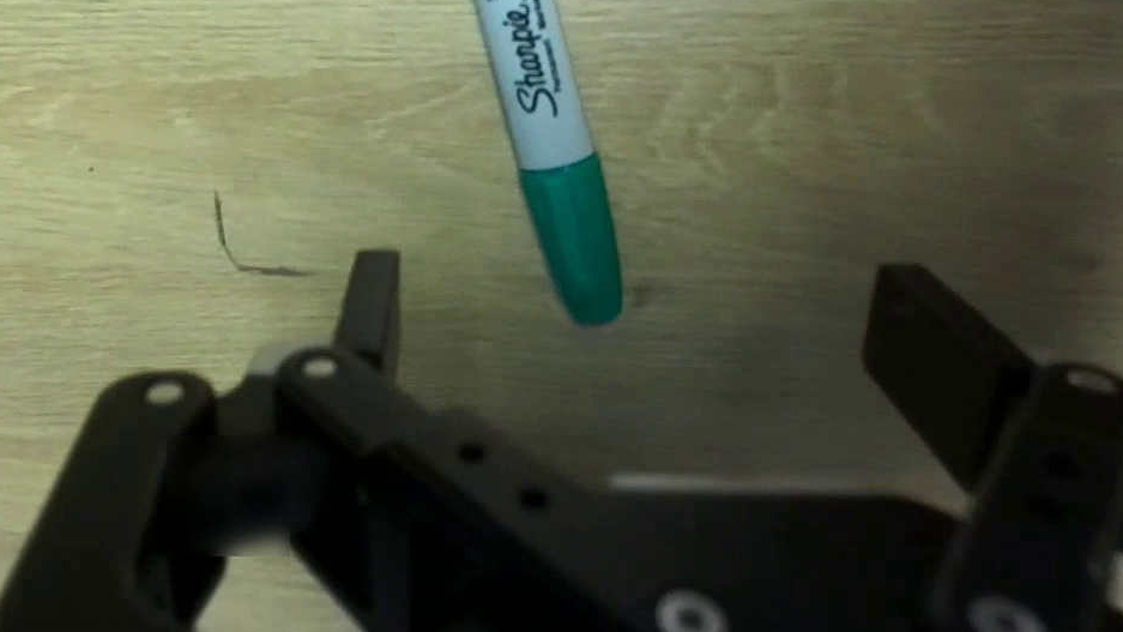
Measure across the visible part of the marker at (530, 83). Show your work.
True span ≈ 2.1 cm
Edge pixels: (499, 92), (572, 73)
Span in the image = sqrt((572 - 499)^2 + (92 - 73)^2) = 75 px
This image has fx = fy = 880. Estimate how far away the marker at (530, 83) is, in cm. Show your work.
Distance = focal length * true span / span in the image = 880 * 2.1 / 75 = 24.6 cm
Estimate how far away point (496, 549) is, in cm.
8.0
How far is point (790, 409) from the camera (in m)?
0.29
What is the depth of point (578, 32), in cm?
24.8
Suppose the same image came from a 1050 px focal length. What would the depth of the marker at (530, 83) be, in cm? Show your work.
Distance = focal length * true span / span in the image = 1050 * 2.1 / 75 = 29.4 cm
